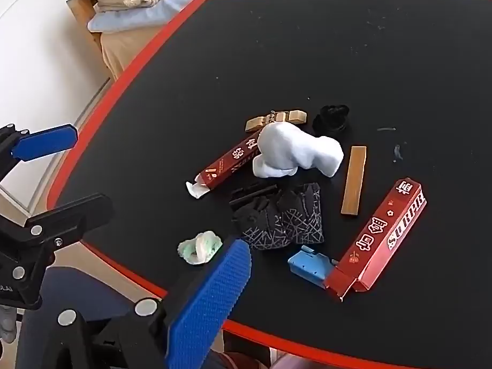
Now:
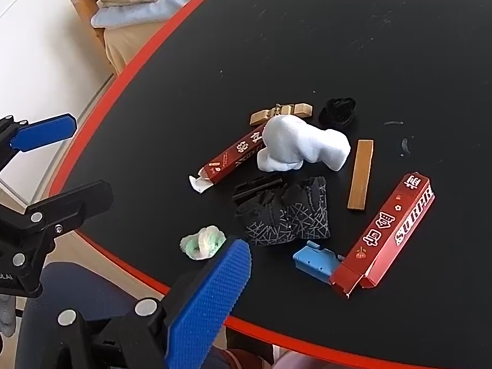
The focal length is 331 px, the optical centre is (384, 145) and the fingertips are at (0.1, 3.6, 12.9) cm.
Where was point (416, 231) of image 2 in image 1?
[408, 235]
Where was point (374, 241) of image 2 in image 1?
[367, 246]
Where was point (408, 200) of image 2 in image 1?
[400, 205]
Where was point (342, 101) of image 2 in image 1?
[336, 108]
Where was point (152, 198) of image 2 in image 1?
[150, 204]
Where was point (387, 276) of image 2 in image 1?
[380, 280]
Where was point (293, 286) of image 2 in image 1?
[288, 289]
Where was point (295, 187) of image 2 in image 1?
[289, 193]
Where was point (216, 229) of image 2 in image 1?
[213, 234]
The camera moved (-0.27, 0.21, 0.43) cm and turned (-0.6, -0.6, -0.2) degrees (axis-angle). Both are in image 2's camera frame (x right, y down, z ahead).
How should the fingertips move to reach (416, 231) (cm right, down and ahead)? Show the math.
Match in image 1: (408, 235)
Lens distortion: small
Without the rotation = (408, 235) rotated by (0.6, 0.6, 0.2) degrees = (411, 231)
Parallax in x = 411 - 416 = -5 px, too small to triangulate
Estimated depth ≈ 21.7 cm
Right of the camera ≈ 2.1 cm
Down from the camera ≈ 5.8 cm
From the fingertips = (right, down, depth) - fingertips = (2.1, 5.8, 21.7) - (0.1, 3.6, 12.9) = (2.0, 2.2, 8.8) cm
If I closed now, would that point be between the fingertips? no
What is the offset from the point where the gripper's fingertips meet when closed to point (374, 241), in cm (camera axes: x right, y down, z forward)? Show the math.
Match in image 1: (367, 246)
Lens distortion: small
Without the rotation = (367, 246) rotated by (0.6, 0.6, 0.2) degrees = (370, 242)
Parallax in x = 370 - 374 = -4 px, too small to triangulate
Estimated depth ≈ 19.9 cm
Right of the camera ≈ -0.6 cm
Down from the camera ≈ 6.0 cm
From the fingertips = (right, down, depth) - fingertips = (-0.6, 6.0, 19.9) - (0.1, 3.6, 12.9) = (-0.7, 2.4, 7.0) cm
If I closed now, would that point be between the fingertips? no
